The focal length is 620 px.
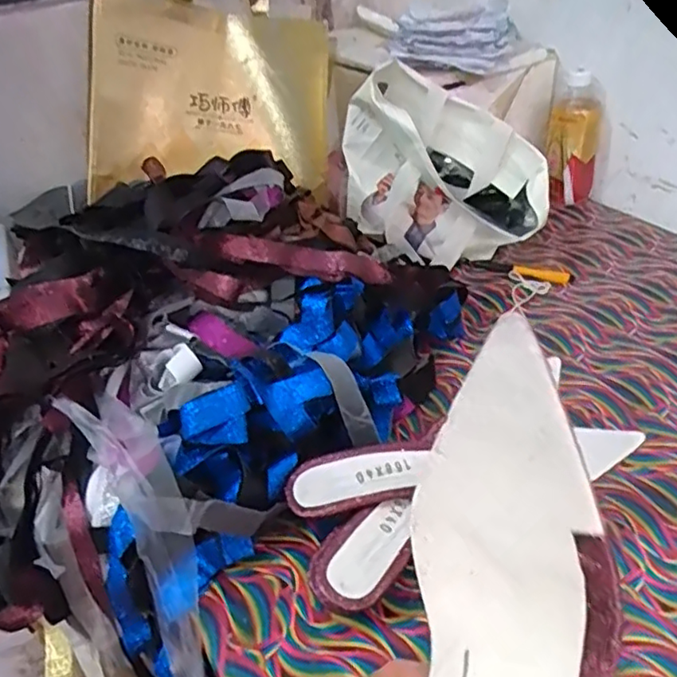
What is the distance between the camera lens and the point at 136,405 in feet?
1.652

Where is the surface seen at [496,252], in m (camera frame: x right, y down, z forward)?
(0.218, -0.118, 0.847)

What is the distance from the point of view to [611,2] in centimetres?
84.5

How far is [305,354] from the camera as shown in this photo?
527mm

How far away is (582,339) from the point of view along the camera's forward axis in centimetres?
67.9

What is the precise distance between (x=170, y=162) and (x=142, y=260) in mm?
338

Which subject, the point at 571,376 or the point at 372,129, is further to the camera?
the point at 372,129

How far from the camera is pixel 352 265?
0.657 metres

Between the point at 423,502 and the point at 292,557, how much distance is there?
26.9 centimetres

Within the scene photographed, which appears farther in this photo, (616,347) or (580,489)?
(616,347)

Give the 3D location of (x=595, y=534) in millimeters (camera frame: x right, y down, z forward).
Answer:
(86, 66, 206)

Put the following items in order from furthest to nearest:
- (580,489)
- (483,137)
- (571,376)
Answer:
(483,137), (571,376), (580,489)

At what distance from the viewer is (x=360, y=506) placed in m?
0.461

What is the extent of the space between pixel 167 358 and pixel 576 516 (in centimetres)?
37.8

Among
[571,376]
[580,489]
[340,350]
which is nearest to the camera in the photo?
[580,489]

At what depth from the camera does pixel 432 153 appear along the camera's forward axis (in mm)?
858

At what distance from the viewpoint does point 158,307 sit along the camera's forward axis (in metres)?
0.535

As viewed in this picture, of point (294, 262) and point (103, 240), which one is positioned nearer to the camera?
point (103, 240)

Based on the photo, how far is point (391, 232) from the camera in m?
0.825

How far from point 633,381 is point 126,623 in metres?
0.519

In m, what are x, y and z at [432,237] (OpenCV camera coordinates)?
(0.129, -0.138, 0.841)

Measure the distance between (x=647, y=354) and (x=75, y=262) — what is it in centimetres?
57.4

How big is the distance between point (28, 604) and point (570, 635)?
18.17 inches
